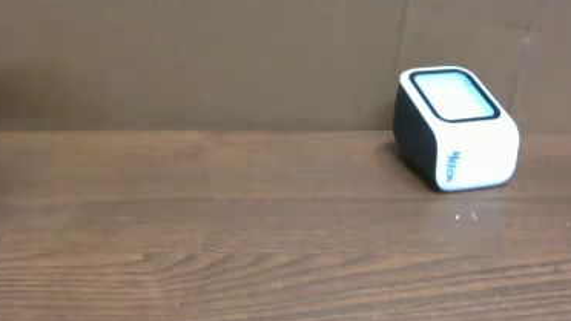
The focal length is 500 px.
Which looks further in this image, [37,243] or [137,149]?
[137,149]

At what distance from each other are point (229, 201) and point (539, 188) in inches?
12.13

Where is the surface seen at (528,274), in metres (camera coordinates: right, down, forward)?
(0.185, 0.087, 0.387)

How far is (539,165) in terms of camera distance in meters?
0.558

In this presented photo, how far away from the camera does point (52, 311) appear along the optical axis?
326mm

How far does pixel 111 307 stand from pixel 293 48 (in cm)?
37.3

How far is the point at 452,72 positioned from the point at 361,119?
0.125 m

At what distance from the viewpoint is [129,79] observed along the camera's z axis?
60.4 centimetres

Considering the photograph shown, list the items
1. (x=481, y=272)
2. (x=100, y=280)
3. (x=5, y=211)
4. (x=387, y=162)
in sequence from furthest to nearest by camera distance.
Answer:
1. (x=387, y=162)
2. (x=5, y=211)
3. (x=481, y=272)
4. (x=100, y=280)

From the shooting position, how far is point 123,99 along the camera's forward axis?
61.4cm

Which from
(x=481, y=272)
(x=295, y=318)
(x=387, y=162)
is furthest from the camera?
(x=387, y=162)

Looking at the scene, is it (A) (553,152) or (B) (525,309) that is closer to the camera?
(B) (525,309)

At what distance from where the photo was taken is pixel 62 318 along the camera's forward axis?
0.321m

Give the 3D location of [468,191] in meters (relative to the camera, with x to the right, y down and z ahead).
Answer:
(0.178, 0.031, 0.500)

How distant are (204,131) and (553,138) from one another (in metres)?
0.421

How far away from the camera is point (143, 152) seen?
555mm

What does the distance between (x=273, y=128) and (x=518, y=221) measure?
303 millimetres

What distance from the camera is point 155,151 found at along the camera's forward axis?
0.560 metres

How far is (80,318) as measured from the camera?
0.322 metres

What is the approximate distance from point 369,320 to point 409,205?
0.541 ft

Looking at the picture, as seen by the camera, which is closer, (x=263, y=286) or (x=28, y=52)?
(x=263, y=286)

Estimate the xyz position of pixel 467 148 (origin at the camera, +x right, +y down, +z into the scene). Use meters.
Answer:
(0.168, -0.010, 0.477)

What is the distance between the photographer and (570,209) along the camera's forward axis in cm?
47.7
